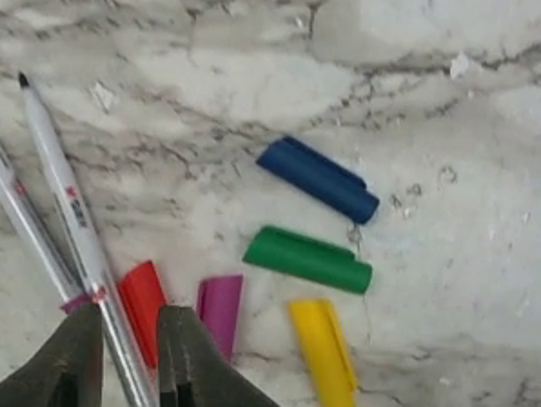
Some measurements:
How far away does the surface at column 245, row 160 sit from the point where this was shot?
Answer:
~10 inches
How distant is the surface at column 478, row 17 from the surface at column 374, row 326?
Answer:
~4 inches
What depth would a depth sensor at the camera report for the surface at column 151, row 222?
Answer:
~10 inches
